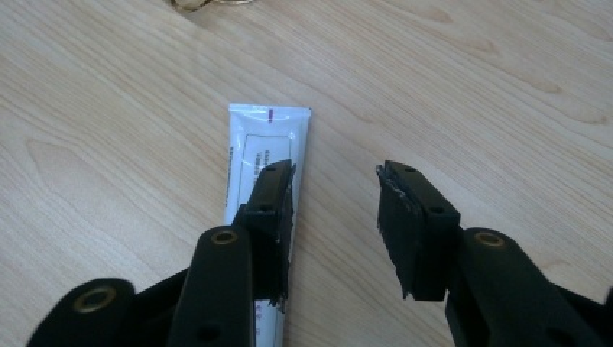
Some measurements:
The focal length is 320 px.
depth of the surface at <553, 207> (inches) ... 7.2
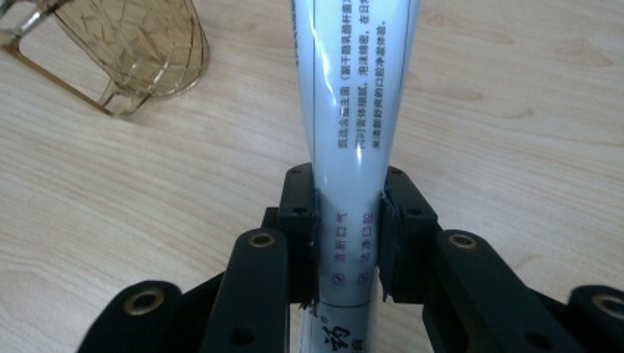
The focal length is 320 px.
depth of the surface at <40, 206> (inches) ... 7.7
